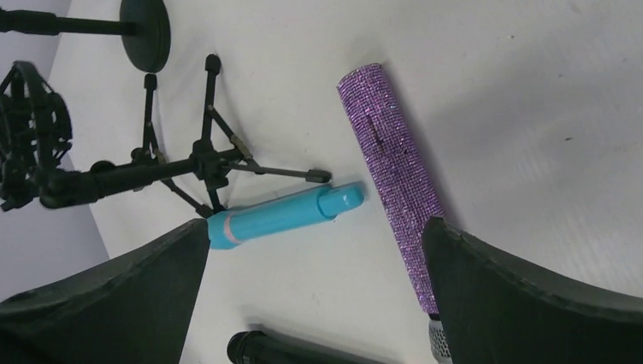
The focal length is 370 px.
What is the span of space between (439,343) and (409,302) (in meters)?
0.05

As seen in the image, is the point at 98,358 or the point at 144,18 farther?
the point at 144,18

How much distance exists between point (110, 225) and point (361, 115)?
0.69 m

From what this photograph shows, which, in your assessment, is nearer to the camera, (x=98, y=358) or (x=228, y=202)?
(x=98, y=358)

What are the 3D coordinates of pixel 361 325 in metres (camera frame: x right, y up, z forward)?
(0.039, -0.143, 0.368)

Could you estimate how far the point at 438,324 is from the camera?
0.28 metres

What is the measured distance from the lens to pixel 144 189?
61.3 cm

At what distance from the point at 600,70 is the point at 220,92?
1.154ft

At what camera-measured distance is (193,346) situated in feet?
2.08

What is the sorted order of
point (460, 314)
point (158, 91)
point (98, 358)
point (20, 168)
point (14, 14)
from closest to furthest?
point (98, 358), point (460, 314), point (20, 168), point (14, 14), point (158, 91)

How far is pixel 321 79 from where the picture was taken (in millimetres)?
327

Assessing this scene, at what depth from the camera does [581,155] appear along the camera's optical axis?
0.22 metres

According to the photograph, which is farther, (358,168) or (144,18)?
(144,18)

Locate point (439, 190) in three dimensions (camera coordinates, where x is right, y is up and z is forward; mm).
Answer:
(90, -6, 280)

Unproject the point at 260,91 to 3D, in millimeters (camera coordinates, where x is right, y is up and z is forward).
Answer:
(-63, 93, 380)

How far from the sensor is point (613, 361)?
57 mm

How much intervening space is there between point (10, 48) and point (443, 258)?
0.91 meters

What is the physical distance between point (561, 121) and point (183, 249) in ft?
0.73

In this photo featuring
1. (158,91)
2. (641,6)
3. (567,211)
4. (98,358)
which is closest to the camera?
(98,358)

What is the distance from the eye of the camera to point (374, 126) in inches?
10.34

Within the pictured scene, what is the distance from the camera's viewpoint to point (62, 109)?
0.922 ft

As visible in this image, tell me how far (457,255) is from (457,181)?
170mm

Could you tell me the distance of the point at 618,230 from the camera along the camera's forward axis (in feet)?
0.71
